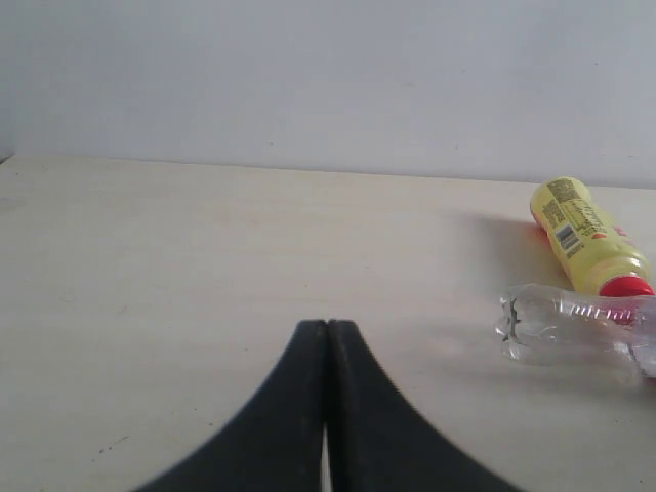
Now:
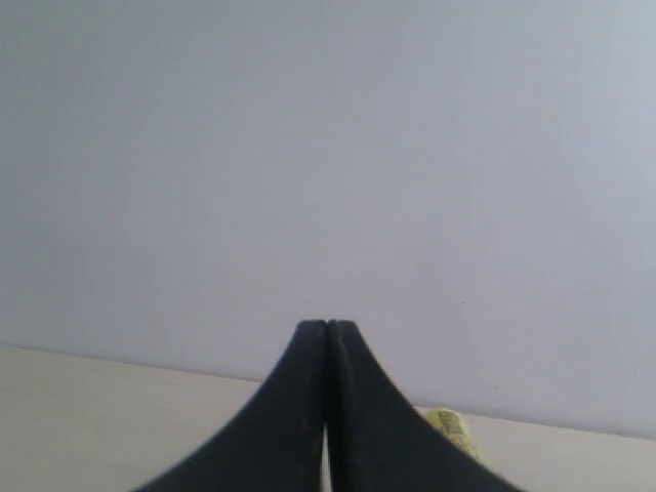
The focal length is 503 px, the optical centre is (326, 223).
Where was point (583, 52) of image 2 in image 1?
out of view
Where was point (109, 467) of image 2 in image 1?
[241, 251]
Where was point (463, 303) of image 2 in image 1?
[597, 62]
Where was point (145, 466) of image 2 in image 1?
[272, 249]
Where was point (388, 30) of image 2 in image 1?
out of view
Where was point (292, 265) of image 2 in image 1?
[390, 44]
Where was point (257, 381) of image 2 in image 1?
[366, 173]
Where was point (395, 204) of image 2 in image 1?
out of view
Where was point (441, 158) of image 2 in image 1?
out of view
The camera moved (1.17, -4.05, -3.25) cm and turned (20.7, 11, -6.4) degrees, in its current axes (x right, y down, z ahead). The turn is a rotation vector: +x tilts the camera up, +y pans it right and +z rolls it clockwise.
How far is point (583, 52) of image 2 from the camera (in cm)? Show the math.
In image 1: out of view, so can't triangulate
Depth ≈ 68.1 cm
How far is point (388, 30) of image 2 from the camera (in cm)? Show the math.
In image 1: out of view, so can't triangulate
Depth ≈ 63.2 cm
